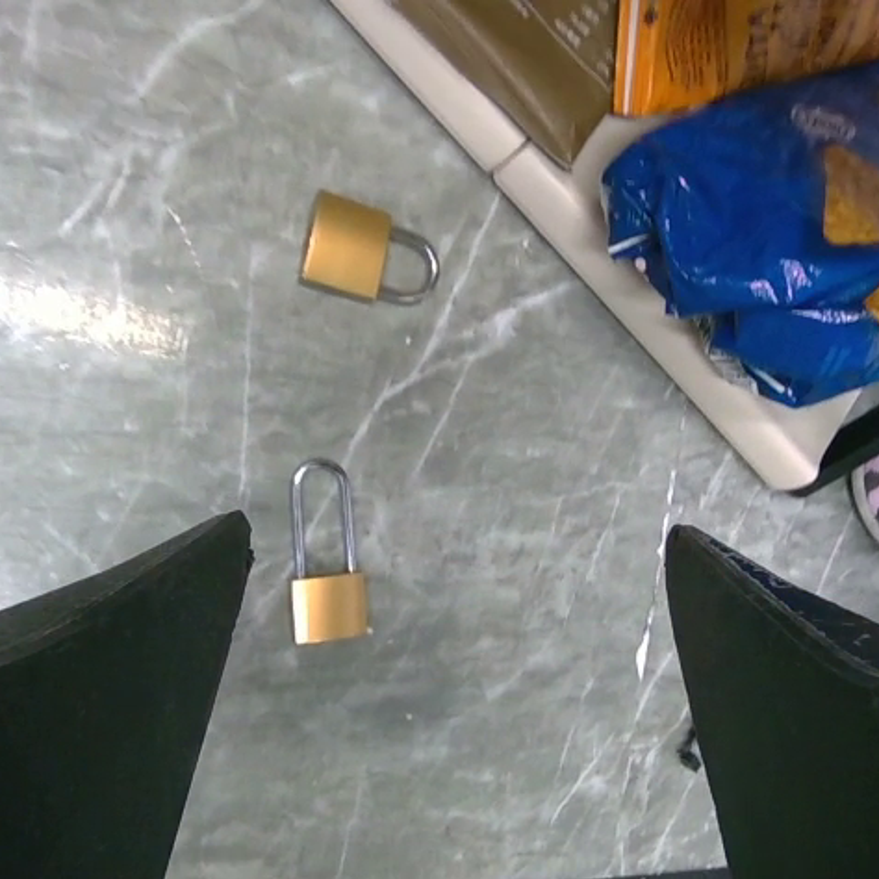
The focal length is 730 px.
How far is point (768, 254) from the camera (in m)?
0.263
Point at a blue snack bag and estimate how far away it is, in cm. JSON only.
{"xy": [803, 214], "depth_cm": 26.8}
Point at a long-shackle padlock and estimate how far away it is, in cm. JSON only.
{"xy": [331, 579], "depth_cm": 29.0}
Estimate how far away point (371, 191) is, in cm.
30.7
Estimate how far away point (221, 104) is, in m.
0.280
